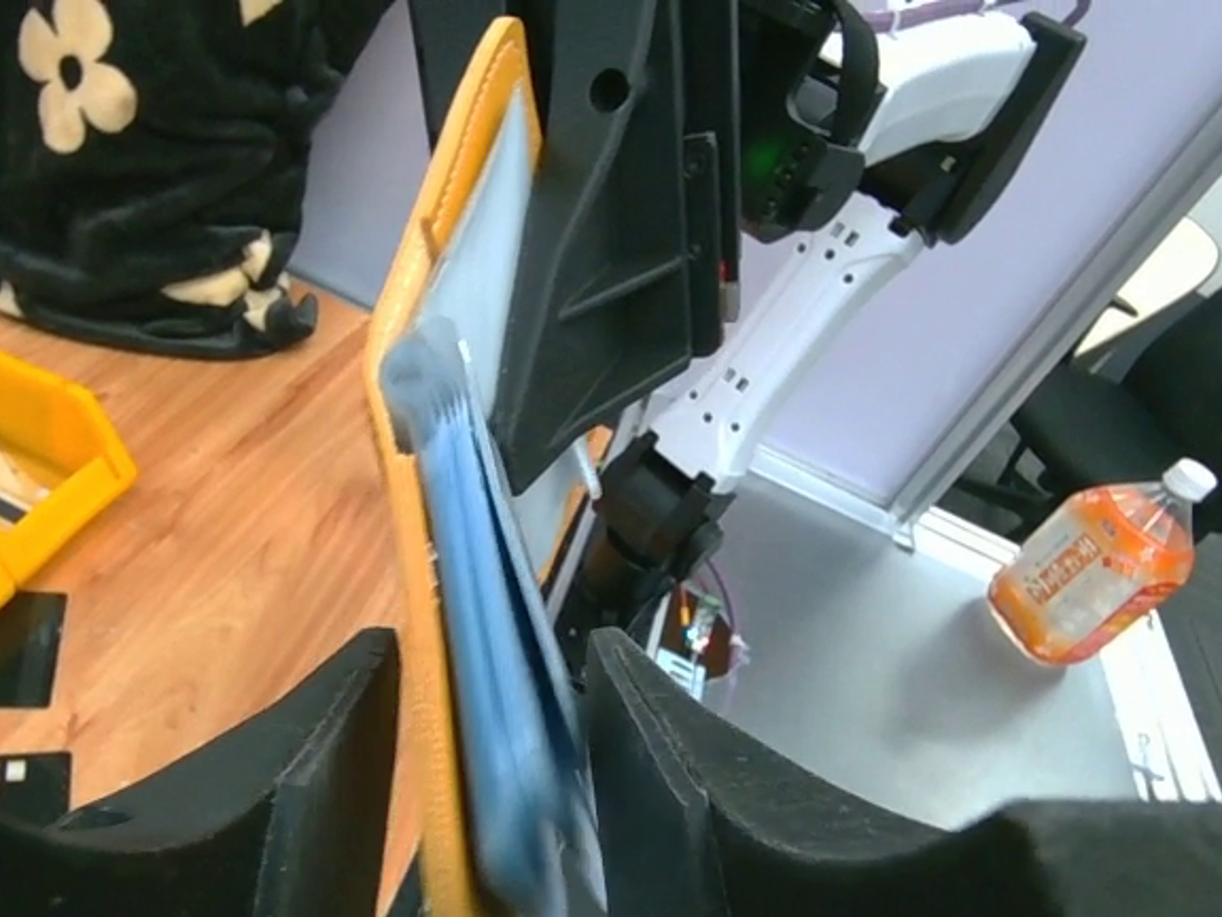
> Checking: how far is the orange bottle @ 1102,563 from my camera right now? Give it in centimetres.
~74.5 centimetres
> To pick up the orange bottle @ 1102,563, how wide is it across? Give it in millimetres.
~108 millimetres
